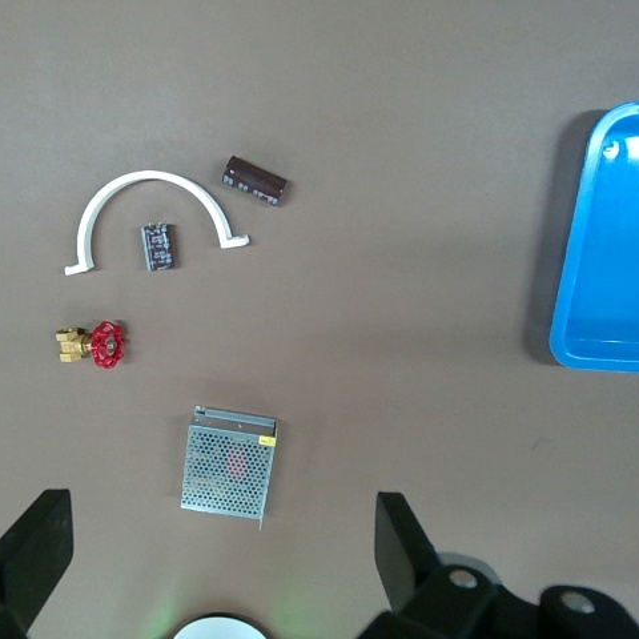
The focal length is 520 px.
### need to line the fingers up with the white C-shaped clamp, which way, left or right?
Left

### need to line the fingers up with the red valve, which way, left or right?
Left

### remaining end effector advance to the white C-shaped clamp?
396 millimetres

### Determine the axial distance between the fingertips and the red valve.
404 millimetres

